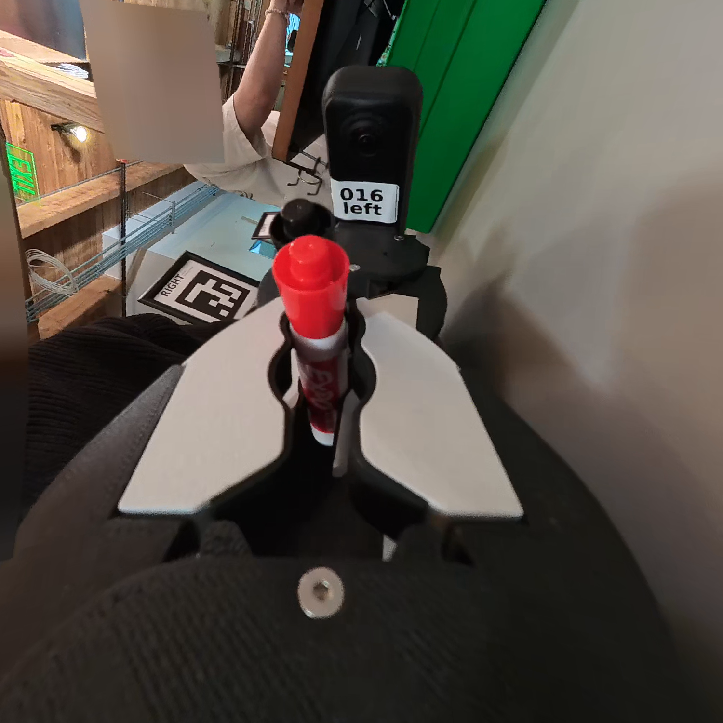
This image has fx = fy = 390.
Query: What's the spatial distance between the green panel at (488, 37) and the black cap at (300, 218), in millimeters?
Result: 320 mm
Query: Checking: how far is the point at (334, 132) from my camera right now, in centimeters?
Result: 17.5 cm
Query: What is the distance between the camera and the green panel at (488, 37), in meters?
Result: 0.302 m
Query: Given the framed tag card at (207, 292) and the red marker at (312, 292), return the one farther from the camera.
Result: the framed tag card
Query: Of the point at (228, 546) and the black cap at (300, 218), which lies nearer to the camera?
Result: the point at (228, 546)
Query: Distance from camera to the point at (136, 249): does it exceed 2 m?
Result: yes
